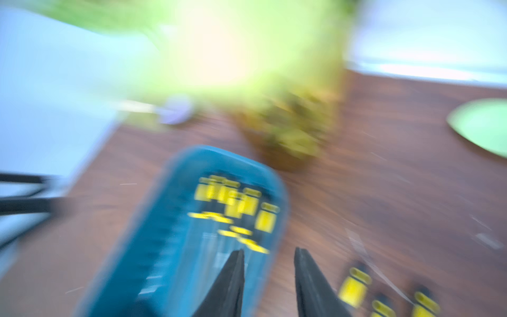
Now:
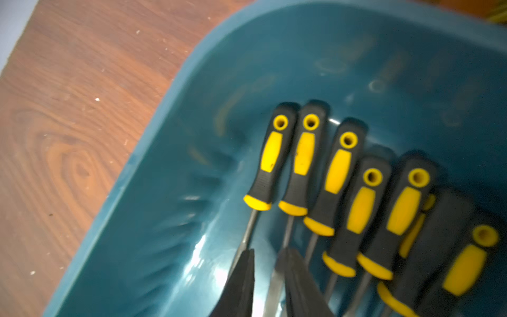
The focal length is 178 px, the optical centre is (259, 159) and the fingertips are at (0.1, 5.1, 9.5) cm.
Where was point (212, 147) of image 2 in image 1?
[178, 197]
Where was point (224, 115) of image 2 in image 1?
[182, 183]
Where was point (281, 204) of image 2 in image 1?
[205, 212]
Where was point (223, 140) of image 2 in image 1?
[181, 190]
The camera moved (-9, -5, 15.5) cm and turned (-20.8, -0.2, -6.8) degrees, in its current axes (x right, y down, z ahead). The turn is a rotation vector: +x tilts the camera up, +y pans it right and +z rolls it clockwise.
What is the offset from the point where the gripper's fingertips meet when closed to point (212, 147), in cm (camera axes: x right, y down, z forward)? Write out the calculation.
In image 1: (178, 197)
Lens distortion: small
Corrected for the turn = (178, 197) rotated by (20.8, 0.2, 6.8) degrees = (179, 122)
Shift in x = 179 - 212 = -33 px
Pixels from centre = 179 - 259 = -80 px
Depth = (focal length * move right - pixels from centre * move ahead) / shift = (178 * (-9) - (-80) * 15.5) / (-33) = (-1602 - (-1240)) / (-33) = -362 / (-33) = 11.0 cm
Right of the camera = (x - centre x) * depth / focal length = (212 - 259) * 11.0 / 178 = -2.9 cm
Down from the camera = (y - centre y) * depth / focal length = (147 - 159) * 11.0 / 178 = -0.7 cm
Offset = (right, down, depth) - fingertips = (-2.9, -0.7, 11.0) - (0.1, 5.1, 9.5) = (-3.0, -5.8, 1.5) cm
If I closed now, would that point be between the fingertips? no
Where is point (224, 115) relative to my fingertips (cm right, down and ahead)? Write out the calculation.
In image 1: (182, 183)
Lens distortion: small
Corrected for the turn = (182, 183) rotated by (20.8, 0.2, 6.8) degrees = (182, 108)
Shift in x = 182 - 224 = -42 px
Pixels from centre = 182 - 259 = -77 px
Depth = (focal length * move right - pixels from centre * move ahead) / shift = (178 * (-9) - (-77) * 15.5) / (-42) = (-1602 - (-1193.5)) / (-42) = -408.5 / (-42) = 9.7 cm
Right of the camera ≈ -1.9 cm
Down from the camera ≈ -2.2 cm
Offset = (right, down, depth) - fingertips = (-1.9, -2.2, 9.7) - (0.1, 5.1, 9.5) = (-2.0, -7.3, 0.2) cm
If I closed now, would that point be between the fingertips? no
